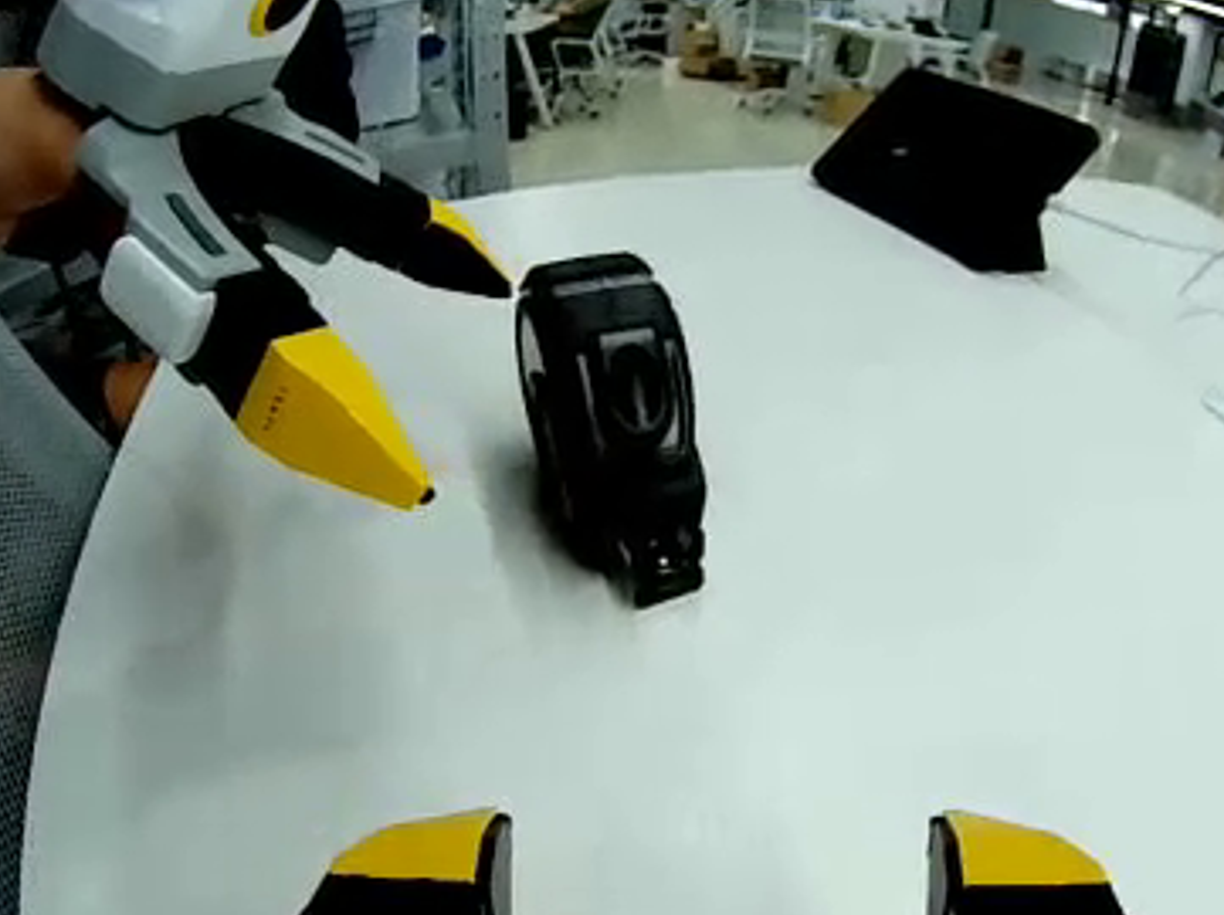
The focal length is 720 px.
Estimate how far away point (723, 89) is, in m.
4.508
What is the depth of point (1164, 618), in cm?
22.9
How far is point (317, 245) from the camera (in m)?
0.222
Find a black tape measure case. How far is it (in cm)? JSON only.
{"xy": [601, 364], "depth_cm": 21.0}
